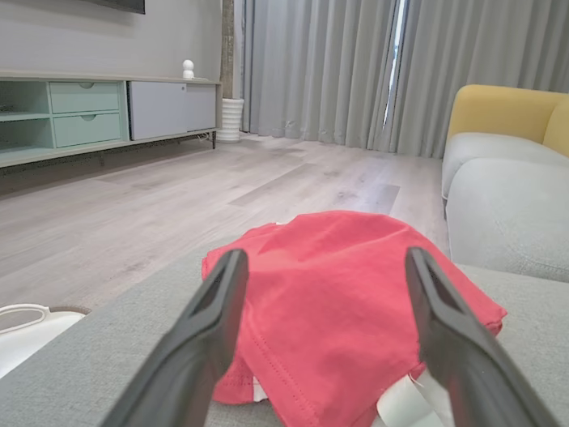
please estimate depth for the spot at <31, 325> 0.72 m
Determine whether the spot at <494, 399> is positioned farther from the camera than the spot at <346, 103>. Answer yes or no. No
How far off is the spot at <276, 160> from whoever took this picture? 2.83 m
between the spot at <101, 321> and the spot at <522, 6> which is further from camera The spot at <522, 6>
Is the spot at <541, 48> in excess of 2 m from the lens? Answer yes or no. Yes
